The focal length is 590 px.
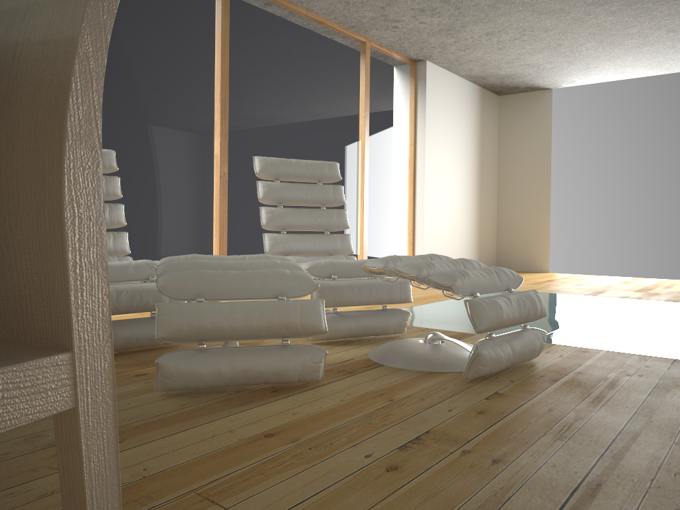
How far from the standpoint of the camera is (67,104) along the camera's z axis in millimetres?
496

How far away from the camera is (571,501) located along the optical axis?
1195 mm

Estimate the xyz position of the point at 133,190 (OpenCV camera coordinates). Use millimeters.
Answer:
(-1336, -301, 3813)

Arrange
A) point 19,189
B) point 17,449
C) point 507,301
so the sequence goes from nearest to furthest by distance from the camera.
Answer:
point 19,189
point 17,449
point 507,301

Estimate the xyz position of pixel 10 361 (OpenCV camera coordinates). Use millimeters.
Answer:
(-260, 98, 465)

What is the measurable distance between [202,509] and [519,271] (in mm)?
7474

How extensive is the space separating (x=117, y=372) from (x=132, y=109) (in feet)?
7.02

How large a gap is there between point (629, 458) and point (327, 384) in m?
0.99

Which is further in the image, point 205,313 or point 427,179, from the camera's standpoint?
point 427,179

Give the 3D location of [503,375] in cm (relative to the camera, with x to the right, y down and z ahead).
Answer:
(62, 52, 223)

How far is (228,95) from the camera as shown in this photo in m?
4.45

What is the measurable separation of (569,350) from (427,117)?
4.33 m

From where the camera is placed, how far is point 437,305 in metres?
4.27

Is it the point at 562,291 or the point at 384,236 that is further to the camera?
the point at 384,236

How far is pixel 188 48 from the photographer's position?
13.6ft

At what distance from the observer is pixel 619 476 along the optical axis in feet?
4.33

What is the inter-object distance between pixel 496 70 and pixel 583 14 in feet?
6.10

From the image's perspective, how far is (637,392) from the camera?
79.5 inches

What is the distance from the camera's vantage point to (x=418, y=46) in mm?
6081

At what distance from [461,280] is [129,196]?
8.01 ft

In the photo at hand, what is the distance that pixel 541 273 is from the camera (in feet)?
25.5

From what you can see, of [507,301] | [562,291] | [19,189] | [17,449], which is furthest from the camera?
[562,291]

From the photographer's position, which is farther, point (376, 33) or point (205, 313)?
point (376, 33)
